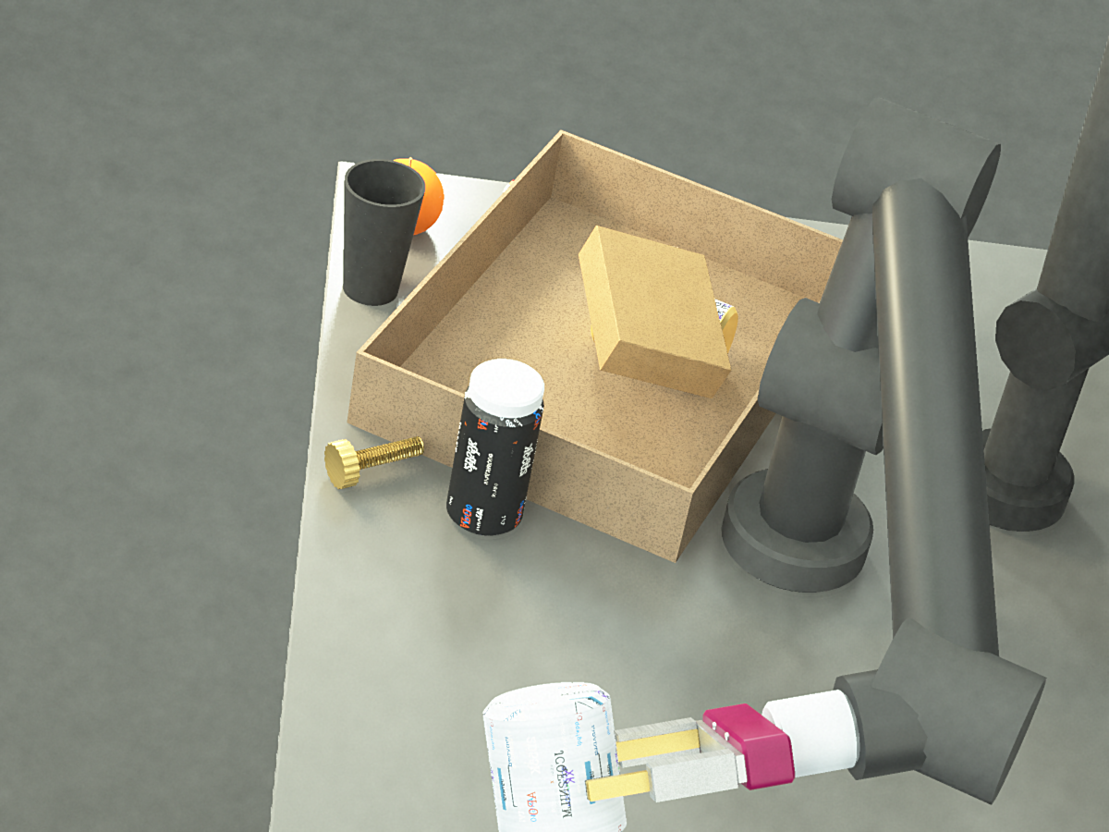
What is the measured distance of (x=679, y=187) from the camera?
2.463m

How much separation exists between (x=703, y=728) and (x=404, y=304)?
0.586 metres

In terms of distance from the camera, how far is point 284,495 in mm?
3176

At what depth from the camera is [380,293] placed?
2.359 m

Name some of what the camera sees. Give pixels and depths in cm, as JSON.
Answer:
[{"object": "bolt", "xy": [353, 461], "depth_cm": 215.5}, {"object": "jar", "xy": [495, 447], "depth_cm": 209.5}]

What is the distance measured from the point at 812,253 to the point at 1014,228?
57.80 inches

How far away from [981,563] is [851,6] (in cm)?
253.9

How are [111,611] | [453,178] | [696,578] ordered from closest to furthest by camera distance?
1. [696,578]
2. [453,178]
3. [111,611]

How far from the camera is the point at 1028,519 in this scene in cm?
225.3

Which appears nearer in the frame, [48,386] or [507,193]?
[507,193]

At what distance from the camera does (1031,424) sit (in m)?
2.216

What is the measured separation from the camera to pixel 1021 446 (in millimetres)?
2232

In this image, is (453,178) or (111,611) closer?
(453,178)

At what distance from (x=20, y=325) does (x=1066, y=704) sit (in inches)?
65.13

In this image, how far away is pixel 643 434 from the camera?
2.285 m

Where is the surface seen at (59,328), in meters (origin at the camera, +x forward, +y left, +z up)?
(3.347, 0.612, 0.108)

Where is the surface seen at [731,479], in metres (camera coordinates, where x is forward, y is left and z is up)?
(2.260, -0.148, -0.053)

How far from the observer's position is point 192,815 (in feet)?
9.117
